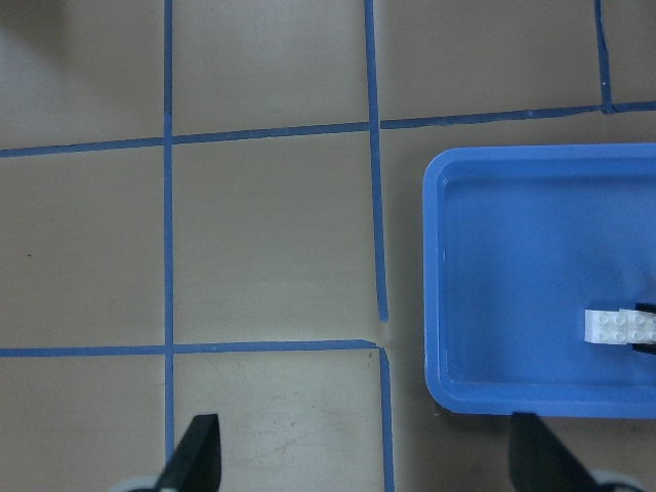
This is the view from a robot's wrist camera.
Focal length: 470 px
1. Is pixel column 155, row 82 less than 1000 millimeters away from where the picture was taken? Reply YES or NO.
YES
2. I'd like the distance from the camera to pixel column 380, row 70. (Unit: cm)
around 53.6 centimeters
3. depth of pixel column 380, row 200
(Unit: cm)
around 52.4 centimeters
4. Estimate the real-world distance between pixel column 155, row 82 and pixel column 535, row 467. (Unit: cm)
around 57.5 centimeters
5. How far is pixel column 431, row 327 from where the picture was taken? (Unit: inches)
around 18.6 inches
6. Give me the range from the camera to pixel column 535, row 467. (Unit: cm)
around 12.7 centimeters
